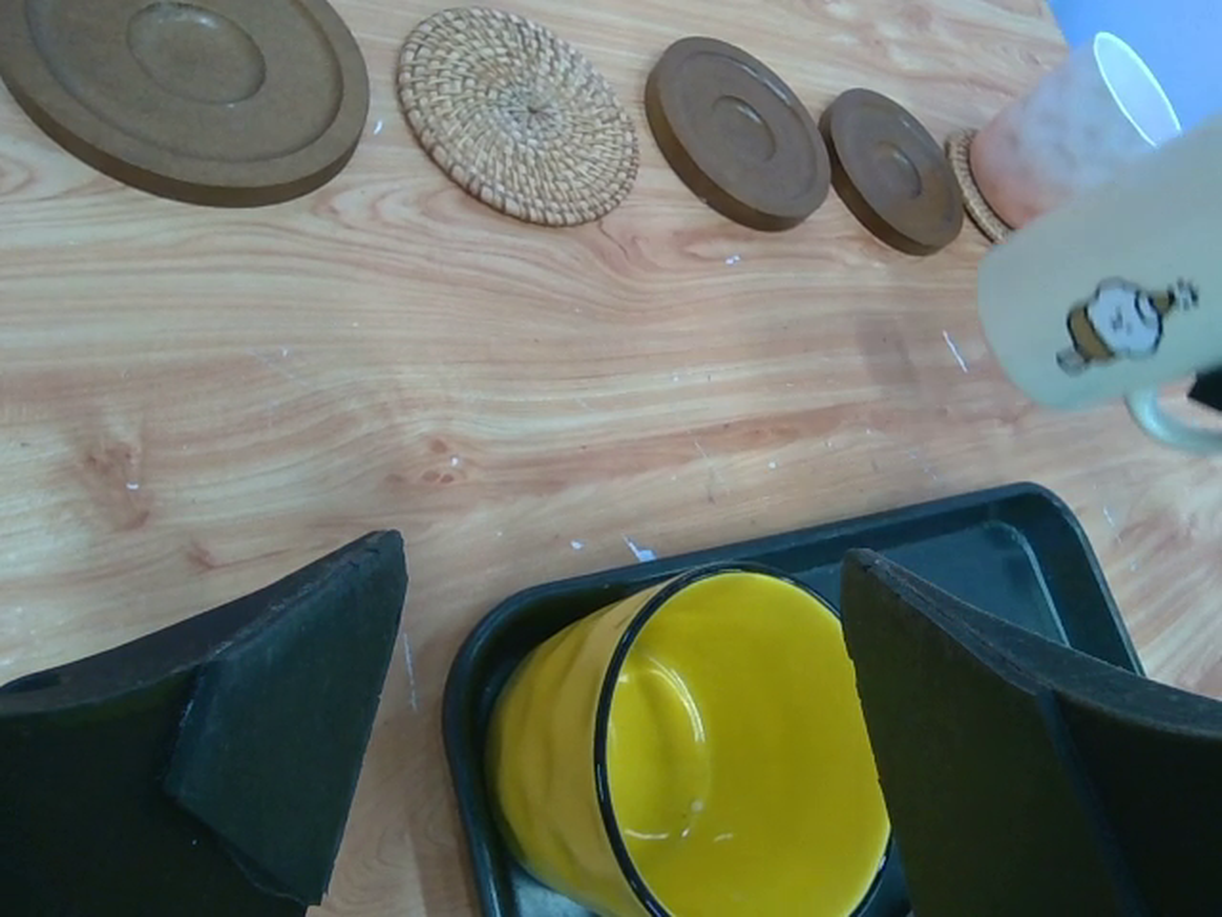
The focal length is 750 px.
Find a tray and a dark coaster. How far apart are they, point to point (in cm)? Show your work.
Tray: at (1007, 549), depth: about 38.3 cm
Dark coaster: at (732, 128), depth: about 37.5 cm
Gap in the image plane: about 25.7 cm
Depth gap = 38.3 - 37.5 = 0.8 cm
Straight-line distance = sqrt(gap in the image plane^2 + depth gap^2) = sqrt(25.7^2 + 0.8^2) = 25.7 cm
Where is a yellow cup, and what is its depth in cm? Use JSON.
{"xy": [680, 763], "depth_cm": 24.6}
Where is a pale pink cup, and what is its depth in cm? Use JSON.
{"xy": [1100, 109], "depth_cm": 41.4}
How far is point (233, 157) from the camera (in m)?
0.24
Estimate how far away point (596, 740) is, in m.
0.16
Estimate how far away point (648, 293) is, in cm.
32.0
